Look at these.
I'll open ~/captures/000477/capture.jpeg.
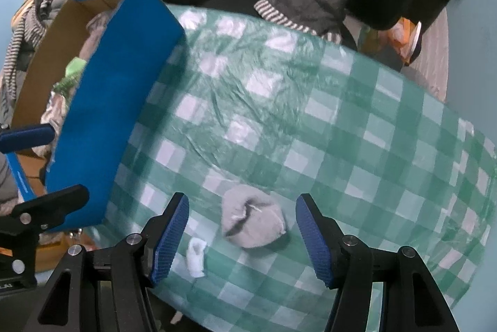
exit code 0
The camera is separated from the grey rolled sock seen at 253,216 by 175 mm.
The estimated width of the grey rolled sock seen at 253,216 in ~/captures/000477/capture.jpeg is 55 mm.
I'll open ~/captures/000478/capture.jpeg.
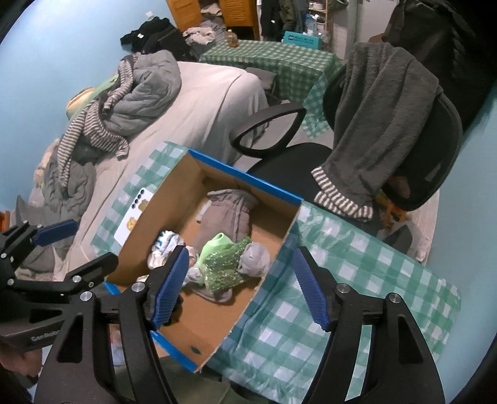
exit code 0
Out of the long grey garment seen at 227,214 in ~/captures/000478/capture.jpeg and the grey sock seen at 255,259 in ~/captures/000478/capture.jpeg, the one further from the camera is the long grey garment.
